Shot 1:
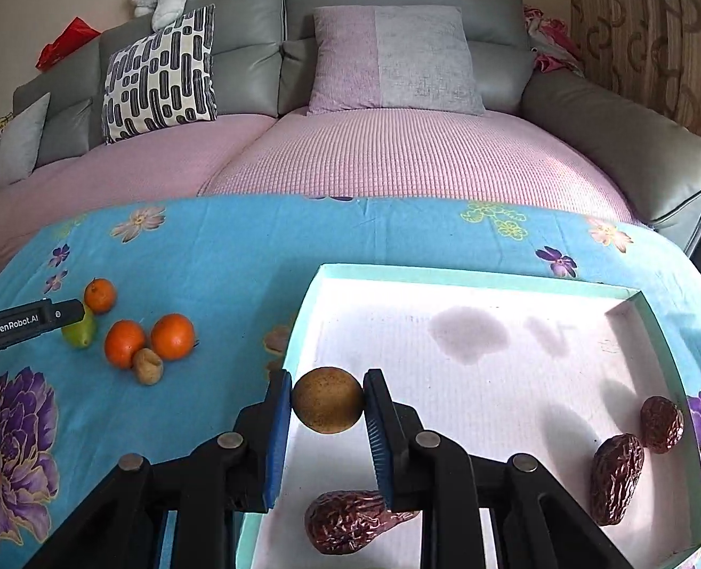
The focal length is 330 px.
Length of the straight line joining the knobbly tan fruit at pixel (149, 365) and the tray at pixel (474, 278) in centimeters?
24.7
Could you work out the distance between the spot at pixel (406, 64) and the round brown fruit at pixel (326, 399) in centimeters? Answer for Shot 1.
74.3
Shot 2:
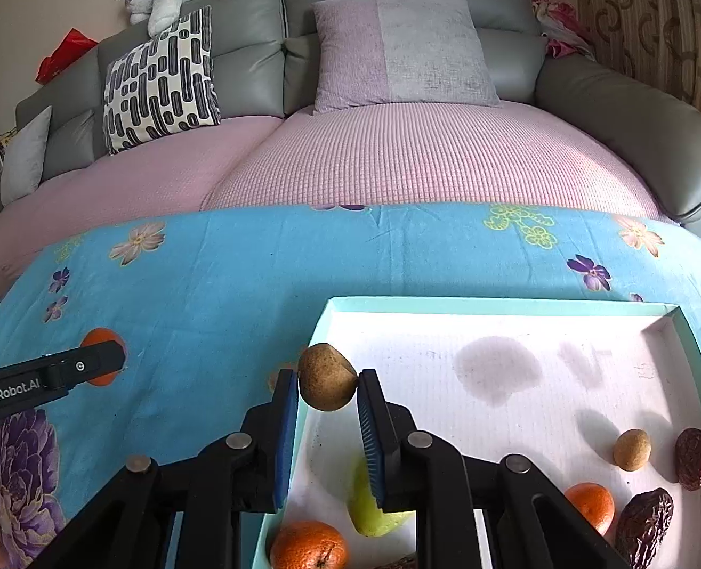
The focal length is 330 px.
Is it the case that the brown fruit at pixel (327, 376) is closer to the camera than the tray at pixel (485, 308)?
Yes
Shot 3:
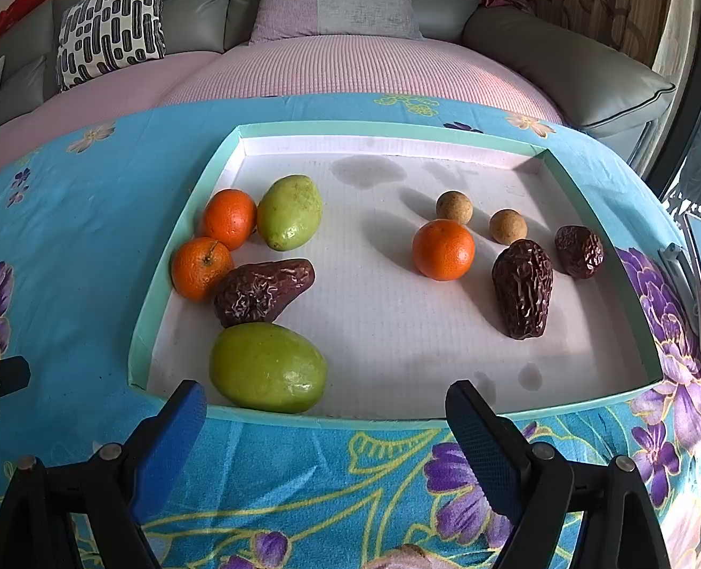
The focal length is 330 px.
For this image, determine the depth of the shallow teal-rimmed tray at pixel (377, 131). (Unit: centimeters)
26.0
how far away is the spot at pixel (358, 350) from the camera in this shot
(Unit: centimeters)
16.3
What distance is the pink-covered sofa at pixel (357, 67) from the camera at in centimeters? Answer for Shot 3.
43.9
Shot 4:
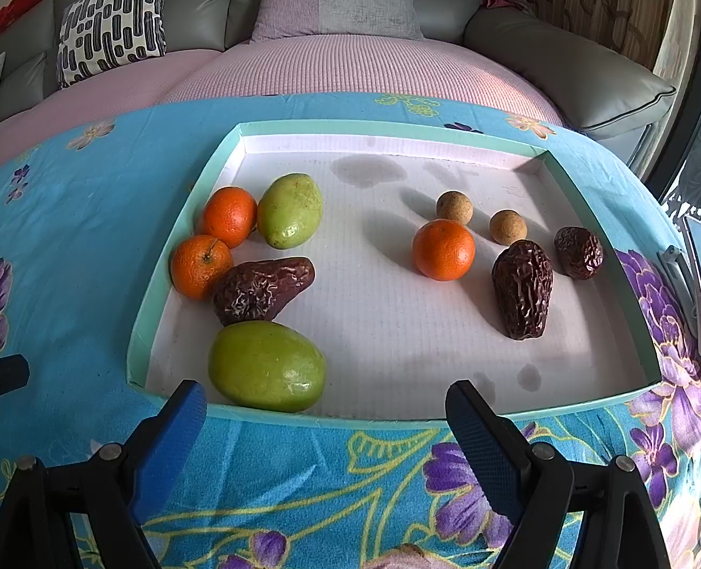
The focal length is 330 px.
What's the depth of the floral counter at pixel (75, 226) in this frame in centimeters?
21.4
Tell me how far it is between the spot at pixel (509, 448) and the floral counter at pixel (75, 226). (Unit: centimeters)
33.6
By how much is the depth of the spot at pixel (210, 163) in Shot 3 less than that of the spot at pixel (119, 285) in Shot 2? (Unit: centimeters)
7.6
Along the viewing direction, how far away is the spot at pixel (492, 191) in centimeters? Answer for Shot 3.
25.2
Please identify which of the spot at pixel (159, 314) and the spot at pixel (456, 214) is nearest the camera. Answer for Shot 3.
spot at pixel (159, 314)
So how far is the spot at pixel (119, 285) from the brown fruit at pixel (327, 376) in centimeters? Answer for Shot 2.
30.0
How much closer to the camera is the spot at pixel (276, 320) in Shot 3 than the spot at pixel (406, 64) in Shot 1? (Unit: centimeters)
43.6
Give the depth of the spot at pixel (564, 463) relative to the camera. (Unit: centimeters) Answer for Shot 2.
13.8
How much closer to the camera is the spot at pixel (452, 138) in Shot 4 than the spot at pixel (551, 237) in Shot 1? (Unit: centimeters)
5.2
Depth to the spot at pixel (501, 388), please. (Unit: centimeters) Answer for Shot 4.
15.4
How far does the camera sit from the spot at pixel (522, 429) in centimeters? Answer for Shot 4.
14.1
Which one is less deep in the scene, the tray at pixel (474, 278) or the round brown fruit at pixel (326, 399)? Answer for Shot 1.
round brown fruit
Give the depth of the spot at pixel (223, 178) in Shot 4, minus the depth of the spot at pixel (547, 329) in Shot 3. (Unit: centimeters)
5.6
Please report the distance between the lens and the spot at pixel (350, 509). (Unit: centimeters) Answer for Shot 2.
12.2
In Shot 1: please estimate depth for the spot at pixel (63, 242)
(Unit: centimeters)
33.8
